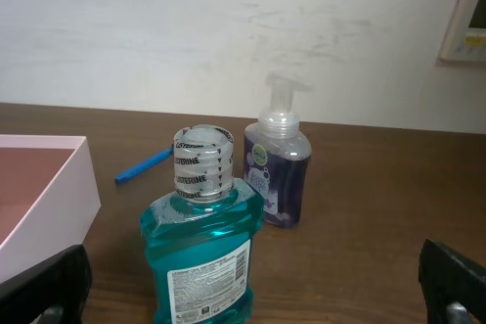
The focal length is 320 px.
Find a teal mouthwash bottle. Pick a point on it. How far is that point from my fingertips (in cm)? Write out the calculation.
Where the fingertips would meet: pixel (242, 264), depth ≈ 9.5 cm
Teal mouthwash bottle: pixel (200, 221), depth ≈ 17.3 cm
Ahead = object depth - fingertip depth = 17.3 - 9.5 = 7.8 cm
Right of the fingertips ≈ -2.3 cm
Down from the fingertips ≈ 0.6 cm
Straight-line distance = √(ahead² + right² + down²) = √(7.8² + (-2.3)² + 0.6²) = 8.2 cm
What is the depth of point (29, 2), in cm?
54.4
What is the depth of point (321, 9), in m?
0.530
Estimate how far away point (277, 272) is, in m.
0.303
